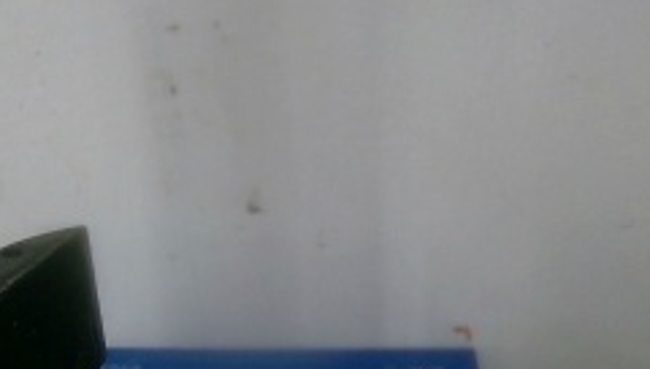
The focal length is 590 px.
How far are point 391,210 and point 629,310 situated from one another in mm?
139

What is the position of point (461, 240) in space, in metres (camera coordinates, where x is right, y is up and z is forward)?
(0.073, -0.030, 0.315)

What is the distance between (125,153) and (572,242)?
0.25 meters

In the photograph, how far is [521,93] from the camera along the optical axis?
11.67 inches

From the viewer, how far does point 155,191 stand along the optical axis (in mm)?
333

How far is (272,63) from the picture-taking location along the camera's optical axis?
12.21 inches

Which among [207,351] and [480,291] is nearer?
[480,291]

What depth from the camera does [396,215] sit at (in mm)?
317

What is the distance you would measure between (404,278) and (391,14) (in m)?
0.14

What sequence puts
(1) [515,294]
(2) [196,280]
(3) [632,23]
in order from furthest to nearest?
(2) [196,280]
(1) [515,294]
(3) [632,23]

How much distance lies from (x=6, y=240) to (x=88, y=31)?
0.14m

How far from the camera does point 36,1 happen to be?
320 mm

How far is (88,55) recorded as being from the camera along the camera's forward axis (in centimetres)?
32.2

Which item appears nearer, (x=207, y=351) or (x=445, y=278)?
(x=445, y=278)

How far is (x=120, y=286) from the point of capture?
348mm

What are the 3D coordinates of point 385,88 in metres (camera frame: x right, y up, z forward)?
(0.031, 0.049, 0.305)

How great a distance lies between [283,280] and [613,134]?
0.623ft

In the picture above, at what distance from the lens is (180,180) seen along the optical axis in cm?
32.9

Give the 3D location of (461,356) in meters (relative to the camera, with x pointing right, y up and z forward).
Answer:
(0.075, -0.094, 0.315)

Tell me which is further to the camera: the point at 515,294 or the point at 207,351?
the point at 207,351

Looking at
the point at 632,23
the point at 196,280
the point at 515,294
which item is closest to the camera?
the point at 632,23

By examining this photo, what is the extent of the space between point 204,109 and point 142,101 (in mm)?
35

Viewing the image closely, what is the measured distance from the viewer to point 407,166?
1.021 ft
